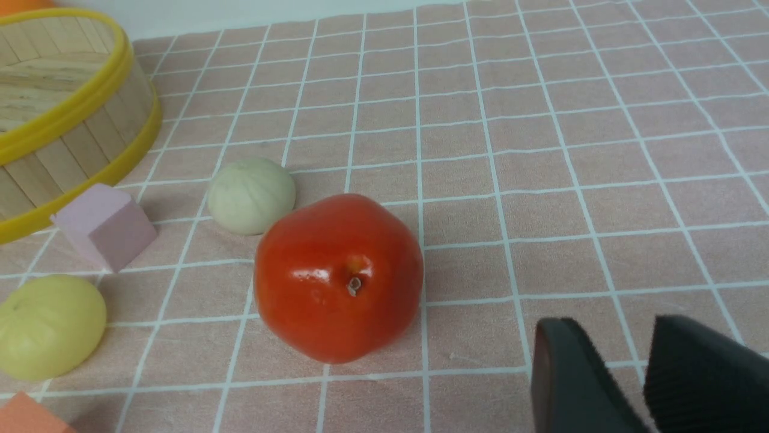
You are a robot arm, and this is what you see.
Query: will need to grip the red fruit @ <340, 268>, how wide is it
Give it in centimeters.
Result: 7.8 cm
Query: Straight-line distance, the red fruit @ <340, 268> to the steamer basket @ <81, 118>? Give it in centimeters.
Result: 24.6 cm
Query: Check which of the red fruit @ <340, 268> and the steamer basket @ <81, 118> is farther from the camera.
Result: the steamer basket
